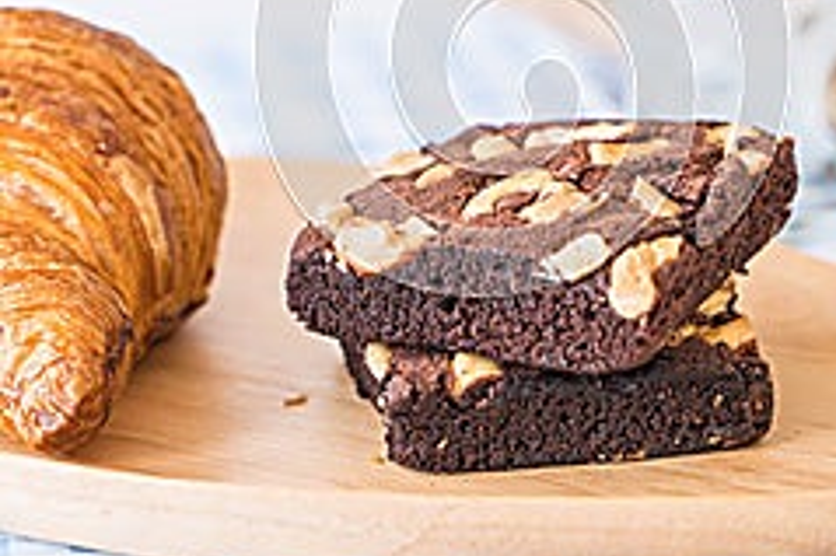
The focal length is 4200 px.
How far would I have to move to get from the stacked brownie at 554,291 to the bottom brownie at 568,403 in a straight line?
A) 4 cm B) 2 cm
B)
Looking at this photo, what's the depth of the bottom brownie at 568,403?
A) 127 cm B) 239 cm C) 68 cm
C)
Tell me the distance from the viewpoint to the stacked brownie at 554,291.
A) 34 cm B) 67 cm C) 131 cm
B)
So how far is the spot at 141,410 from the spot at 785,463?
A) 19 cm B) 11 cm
B)
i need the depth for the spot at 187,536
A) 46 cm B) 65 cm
B)
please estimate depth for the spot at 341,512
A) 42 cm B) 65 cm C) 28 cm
B)
